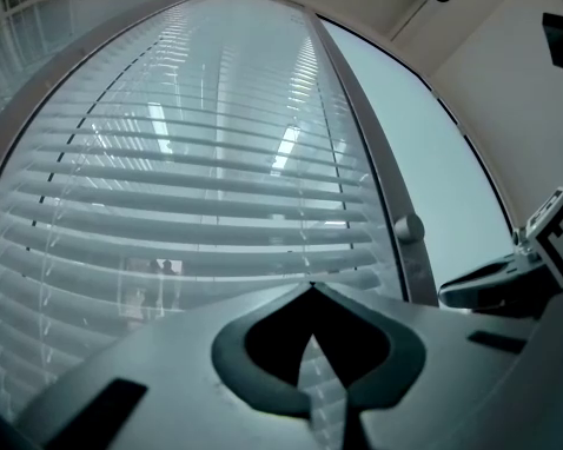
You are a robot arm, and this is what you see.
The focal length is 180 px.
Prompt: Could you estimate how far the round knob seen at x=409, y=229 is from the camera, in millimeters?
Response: 143

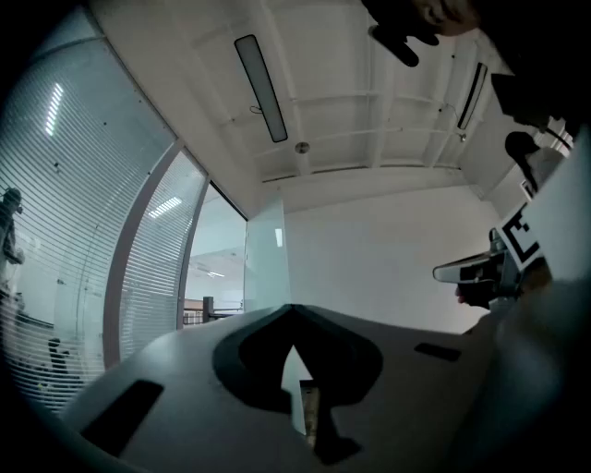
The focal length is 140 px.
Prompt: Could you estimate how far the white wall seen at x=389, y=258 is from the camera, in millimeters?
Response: 1693

